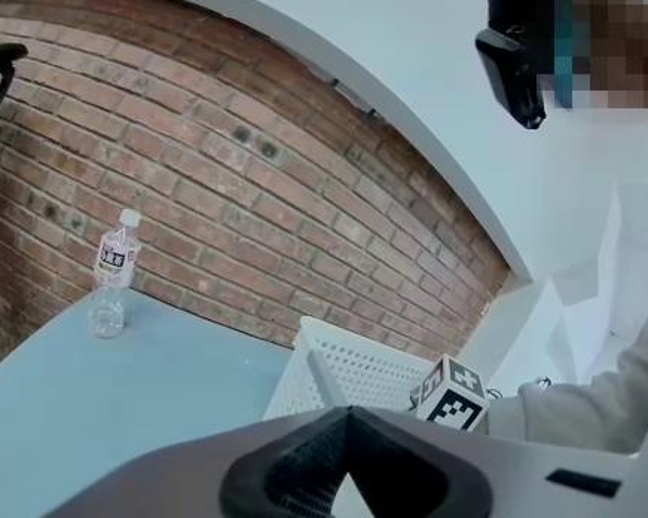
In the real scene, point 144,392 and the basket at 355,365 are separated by 34cm, point to point.
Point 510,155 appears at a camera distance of 55cm.
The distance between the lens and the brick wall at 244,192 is 52cm.
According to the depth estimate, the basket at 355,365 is 33cm from the camera.
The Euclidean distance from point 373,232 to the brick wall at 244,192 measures 35cm.
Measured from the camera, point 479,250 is 77cm away.
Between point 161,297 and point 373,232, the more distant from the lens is point 373,232.
